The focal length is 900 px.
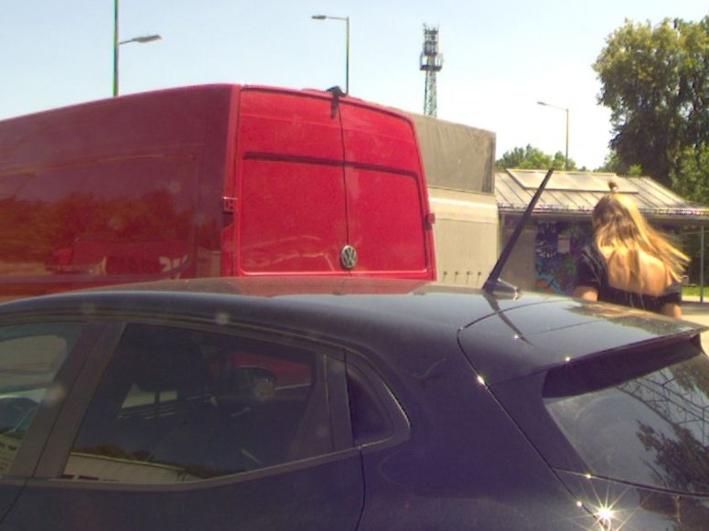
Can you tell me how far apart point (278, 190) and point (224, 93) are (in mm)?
596

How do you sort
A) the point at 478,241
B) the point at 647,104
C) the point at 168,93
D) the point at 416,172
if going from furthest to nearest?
1. the point at 647,104
2. the point at 478,241
3. the point at 416,172
4. the point at 168,93

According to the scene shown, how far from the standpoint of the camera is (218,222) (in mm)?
5097

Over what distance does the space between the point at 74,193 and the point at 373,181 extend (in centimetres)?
192

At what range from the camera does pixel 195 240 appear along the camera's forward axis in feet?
17.0

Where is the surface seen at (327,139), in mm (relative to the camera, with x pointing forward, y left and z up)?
(5565, 152, 740)

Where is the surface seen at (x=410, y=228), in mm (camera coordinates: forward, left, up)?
(6058, -382, 238)

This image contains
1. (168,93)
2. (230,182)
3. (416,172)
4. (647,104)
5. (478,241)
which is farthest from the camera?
(647,104)

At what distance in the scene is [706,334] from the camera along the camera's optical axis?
2.16 metres

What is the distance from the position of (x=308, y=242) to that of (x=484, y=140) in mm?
4426

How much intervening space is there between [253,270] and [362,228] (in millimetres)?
856

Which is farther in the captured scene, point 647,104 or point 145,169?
point 647,104

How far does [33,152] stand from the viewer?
6553 mm

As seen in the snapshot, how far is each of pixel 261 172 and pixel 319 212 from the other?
45 centimetres

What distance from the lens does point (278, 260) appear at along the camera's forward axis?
5.27 metres

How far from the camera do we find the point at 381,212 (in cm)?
585

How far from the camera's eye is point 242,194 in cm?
514

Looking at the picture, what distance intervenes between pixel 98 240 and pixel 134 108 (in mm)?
819

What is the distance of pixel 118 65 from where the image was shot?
2866 cm

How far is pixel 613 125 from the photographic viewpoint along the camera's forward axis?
2444 inches

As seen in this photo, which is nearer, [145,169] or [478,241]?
[145,169]

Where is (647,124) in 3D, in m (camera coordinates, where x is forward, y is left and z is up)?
(62.15, -20.95, 9.76)

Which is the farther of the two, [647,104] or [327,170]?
[647,104]
